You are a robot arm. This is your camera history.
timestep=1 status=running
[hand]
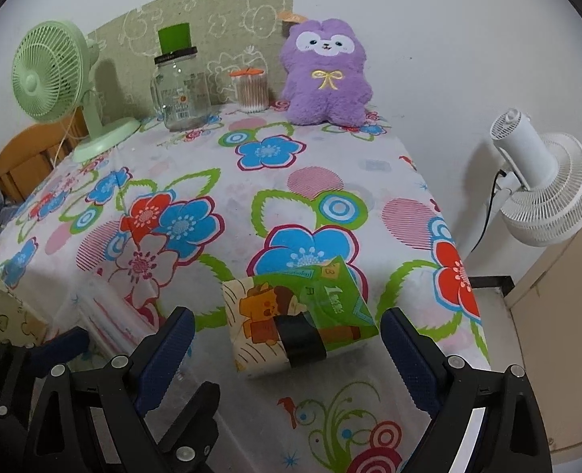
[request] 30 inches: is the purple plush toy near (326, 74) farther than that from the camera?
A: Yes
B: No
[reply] B
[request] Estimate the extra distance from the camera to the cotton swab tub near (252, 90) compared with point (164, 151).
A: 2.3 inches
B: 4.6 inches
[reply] A
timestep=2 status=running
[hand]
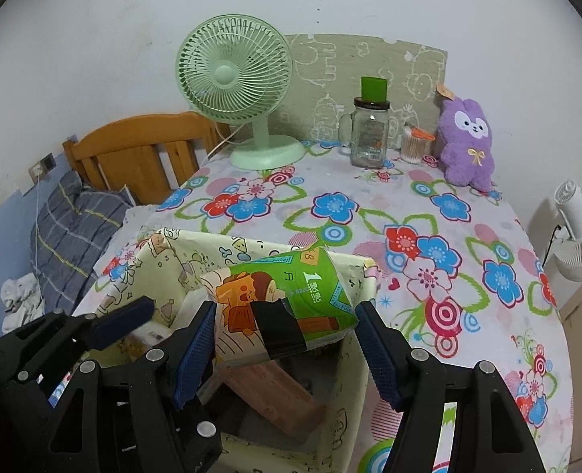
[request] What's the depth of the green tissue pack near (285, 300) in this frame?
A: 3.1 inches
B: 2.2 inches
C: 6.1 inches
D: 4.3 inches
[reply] D
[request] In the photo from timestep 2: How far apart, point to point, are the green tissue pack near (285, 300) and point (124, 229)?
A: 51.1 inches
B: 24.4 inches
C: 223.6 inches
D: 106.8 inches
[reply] B
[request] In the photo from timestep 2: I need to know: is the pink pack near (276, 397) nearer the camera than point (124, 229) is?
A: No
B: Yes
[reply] B
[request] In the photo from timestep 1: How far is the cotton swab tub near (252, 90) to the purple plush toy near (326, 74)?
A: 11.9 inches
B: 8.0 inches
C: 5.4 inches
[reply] C
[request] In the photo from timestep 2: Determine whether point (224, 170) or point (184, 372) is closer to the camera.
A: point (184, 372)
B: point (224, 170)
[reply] A
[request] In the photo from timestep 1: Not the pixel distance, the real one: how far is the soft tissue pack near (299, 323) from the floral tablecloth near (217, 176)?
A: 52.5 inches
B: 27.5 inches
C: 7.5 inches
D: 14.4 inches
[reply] C
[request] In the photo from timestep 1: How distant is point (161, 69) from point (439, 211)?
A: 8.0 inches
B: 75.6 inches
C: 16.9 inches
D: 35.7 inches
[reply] C
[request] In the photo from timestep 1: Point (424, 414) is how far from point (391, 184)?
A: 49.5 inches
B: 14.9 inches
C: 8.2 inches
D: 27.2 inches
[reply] C
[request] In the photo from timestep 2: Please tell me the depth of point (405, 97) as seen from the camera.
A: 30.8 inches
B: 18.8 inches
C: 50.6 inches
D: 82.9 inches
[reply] B
